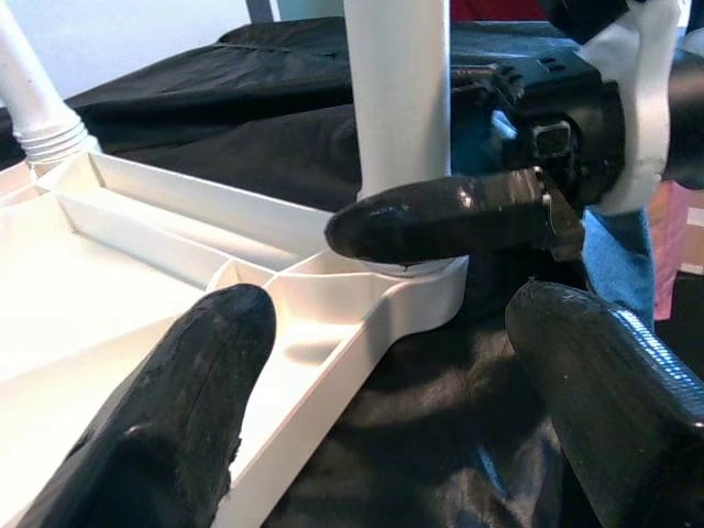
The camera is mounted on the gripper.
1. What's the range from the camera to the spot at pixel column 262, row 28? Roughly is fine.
That's 81 cm.
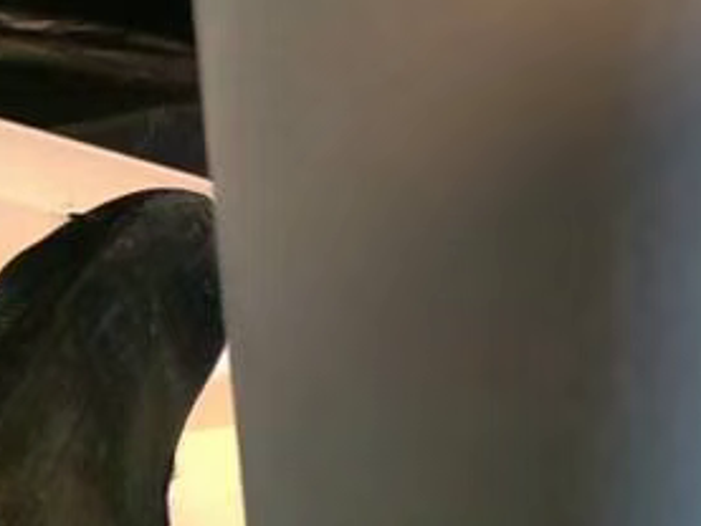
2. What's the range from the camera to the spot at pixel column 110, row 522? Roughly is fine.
That's 7 cm.
